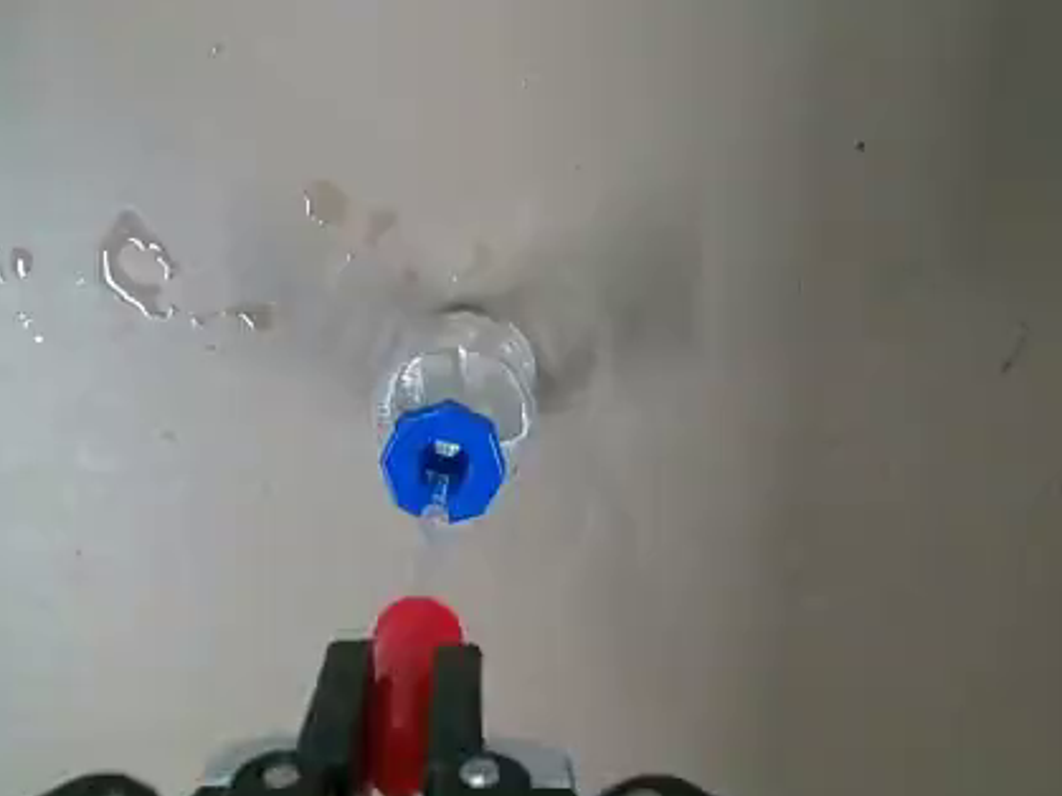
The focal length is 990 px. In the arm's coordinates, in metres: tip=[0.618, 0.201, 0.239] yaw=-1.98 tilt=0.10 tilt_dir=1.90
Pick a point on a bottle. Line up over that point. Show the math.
Bottle: at (454, 406)
Going straight down, the gripper lands at: (467, 455)
Offset right in the picture: about -0.003 m
Offset up in the picture: about 0.013 m
Picture right, in the arm's axes = (cos(yaw), sin(yaw)) = (cos(-1.98), sin(-1.98)) = (-0.398, -0.917)
Picture up, in the arm's axes = (-sin(yaw), cos(yaw)) = (0.917, -0.398)
Move = offset right * picture right + offset up * picture up = -0.003 * (-0.398, -0.917) + 0.013 * (0.917, -0.398) = (0.013, -0.002) m
Goal = tip + move = (0.618, 0.201) + (0.013, -0.002) = (0.631, 0.199) m
Length of the move = sqrt(0.013^2 + (-0.002)^2) = 0.013 m
Lined up before moving (within 0.02 m)? 0.013 < 0.02, so yes
